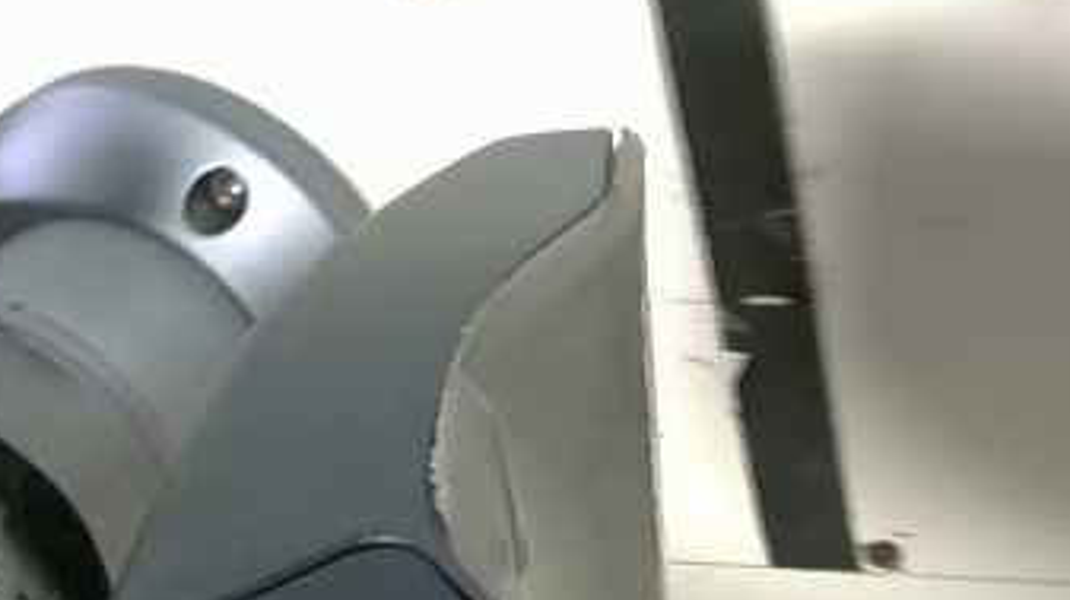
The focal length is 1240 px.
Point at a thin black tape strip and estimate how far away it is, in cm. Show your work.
Position in the image: (744, 198)
Edges: (699, 231), (799, 211)
Span in the image = √((799 - 699)² + (231 - 211)²) = 102 px
Real span ≈ 1.9 cm
Distance = focal length × real span / span in the image = 1240 × 1.9 / 102 = 23.1 cm
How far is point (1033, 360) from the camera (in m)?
0.23
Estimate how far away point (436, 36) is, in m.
0.23
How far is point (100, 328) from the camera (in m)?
0.22
